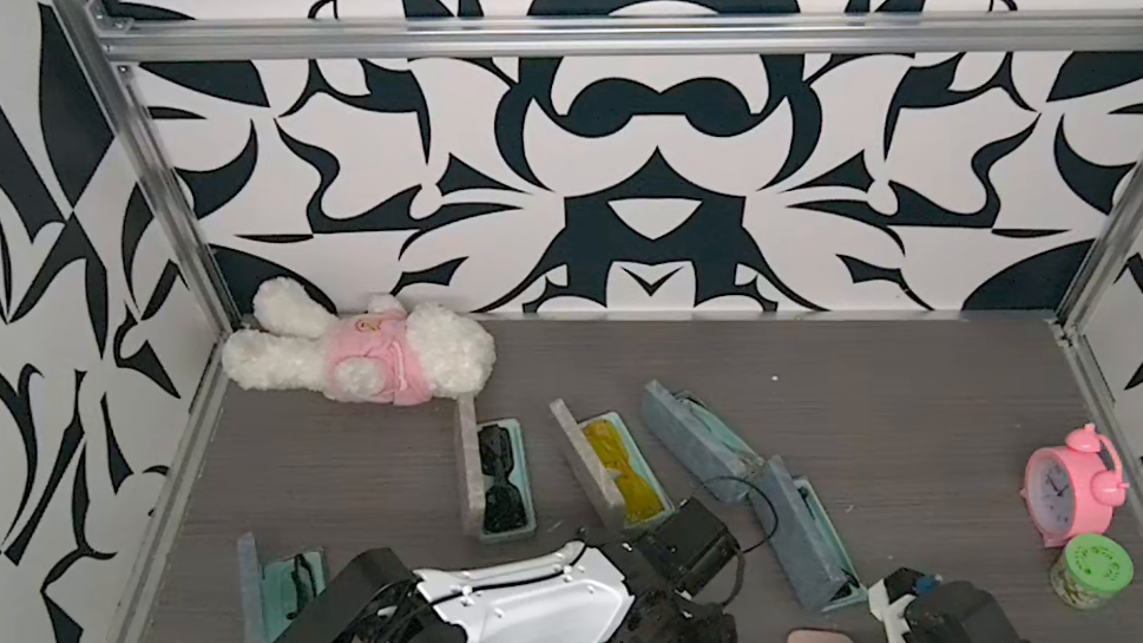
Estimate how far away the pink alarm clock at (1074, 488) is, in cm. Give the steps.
Endpoints: (1026, 513), (1123, 464)
Real size ≈ 12.5 cm
Size in the image = √((1123 − 1026)² + (513 − 464)²) = 109 px
Focal length ≈ 890 px
Distance from the camera = focal length × real size / size in the image = 890 × 12.5 / 109 = 102.1 cm
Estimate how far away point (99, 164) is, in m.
0.988
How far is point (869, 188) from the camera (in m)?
1.122
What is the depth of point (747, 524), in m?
1.021
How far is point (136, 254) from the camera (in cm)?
105.3
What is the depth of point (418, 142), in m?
1.064
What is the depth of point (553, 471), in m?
1.057
